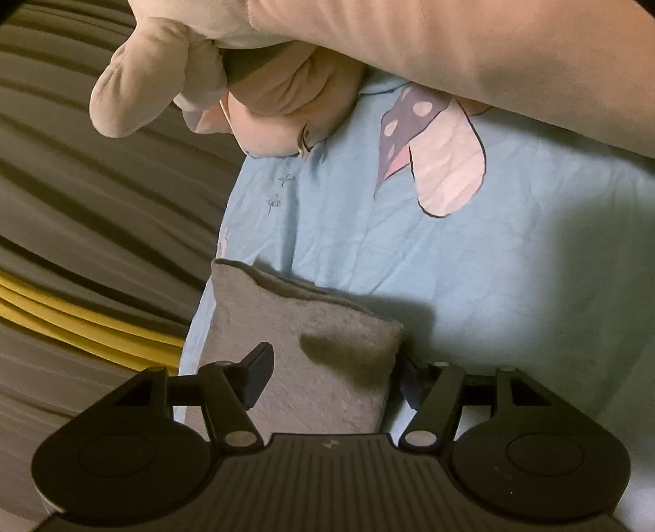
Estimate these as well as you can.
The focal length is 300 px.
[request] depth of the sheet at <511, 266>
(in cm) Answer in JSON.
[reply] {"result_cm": 11.0}
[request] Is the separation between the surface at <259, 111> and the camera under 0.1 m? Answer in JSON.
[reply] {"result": false}
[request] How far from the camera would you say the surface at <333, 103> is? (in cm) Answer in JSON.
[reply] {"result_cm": 23.5}
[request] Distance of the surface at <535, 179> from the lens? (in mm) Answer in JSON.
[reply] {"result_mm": 107}
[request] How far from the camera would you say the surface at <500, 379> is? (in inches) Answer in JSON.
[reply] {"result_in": 3.0}
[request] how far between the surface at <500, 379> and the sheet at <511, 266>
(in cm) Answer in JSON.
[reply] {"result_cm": 5.5}
